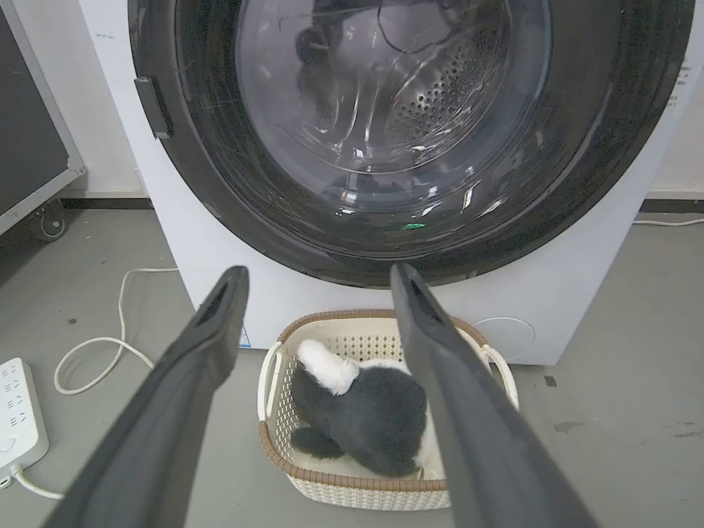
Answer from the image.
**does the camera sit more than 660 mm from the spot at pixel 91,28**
no

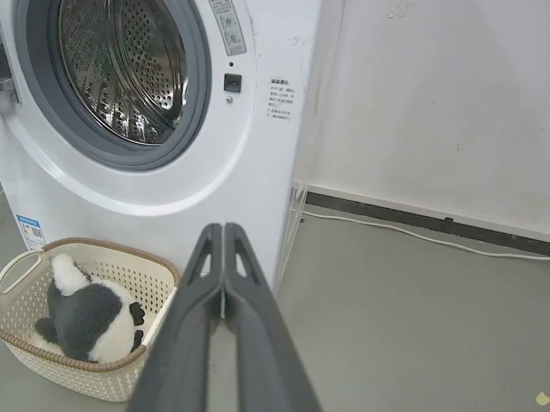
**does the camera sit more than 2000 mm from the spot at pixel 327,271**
no

